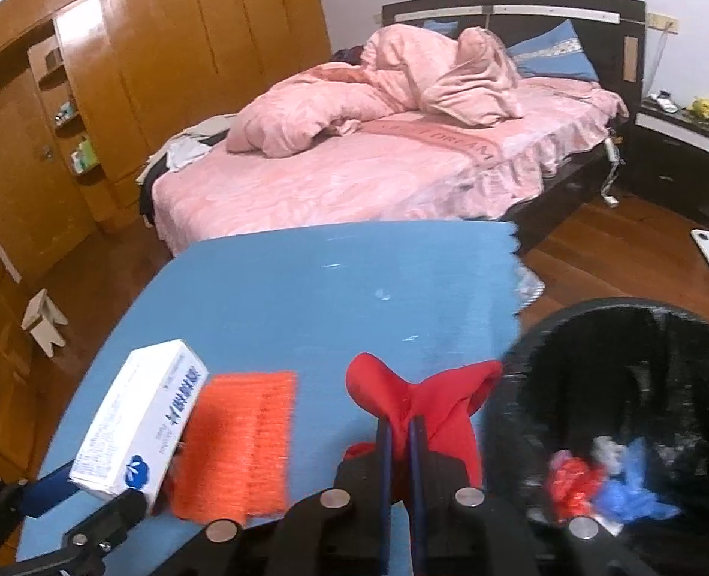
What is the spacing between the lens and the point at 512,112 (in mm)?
1025

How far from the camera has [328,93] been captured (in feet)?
3.530

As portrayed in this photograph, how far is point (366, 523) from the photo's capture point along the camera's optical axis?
0.221 ft

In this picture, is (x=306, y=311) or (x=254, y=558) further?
(x=306, y=311)

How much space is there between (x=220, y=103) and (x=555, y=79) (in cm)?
262.5

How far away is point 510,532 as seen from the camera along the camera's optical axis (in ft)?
0.182

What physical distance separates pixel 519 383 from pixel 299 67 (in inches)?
143.80

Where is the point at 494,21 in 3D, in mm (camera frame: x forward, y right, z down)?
(1724, 780, -1692)

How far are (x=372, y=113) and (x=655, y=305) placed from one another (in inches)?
44.36

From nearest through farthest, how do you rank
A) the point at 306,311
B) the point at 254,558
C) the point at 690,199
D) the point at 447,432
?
the point at 254,558 → the point at 447,432 → the point at 306,311 → the point at 690,199

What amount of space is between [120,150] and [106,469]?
317.2 centimetres

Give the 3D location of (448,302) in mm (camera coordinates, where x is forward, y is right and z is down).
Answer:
(387, 101, 15)

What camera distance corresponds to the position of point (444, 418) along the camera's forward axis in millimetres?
126

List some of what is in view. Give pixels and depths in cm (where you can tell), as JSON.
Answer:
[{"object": "black-lined trash bin", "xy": [662, 343], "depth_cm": 29.7}, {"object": "wooden wardrobe", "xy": [117, 72]}, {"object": "orange mesh cloth", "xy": [241, 438]}, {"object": "red glove", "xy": [435, 397], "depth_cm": 13.5}, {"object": "nightstand", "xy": [680, 150], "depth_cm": 106.0}, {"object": "pink bed", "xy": [374, 163], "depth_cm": 89.7}]

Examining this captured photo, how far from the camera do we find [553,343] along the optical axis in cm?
30.7

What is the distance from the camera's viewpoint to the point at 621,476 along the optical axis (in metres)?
0.283

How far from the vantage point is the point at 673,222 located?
1183 mm

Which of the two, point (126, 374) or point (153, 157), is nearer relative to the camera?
point (126, 374)
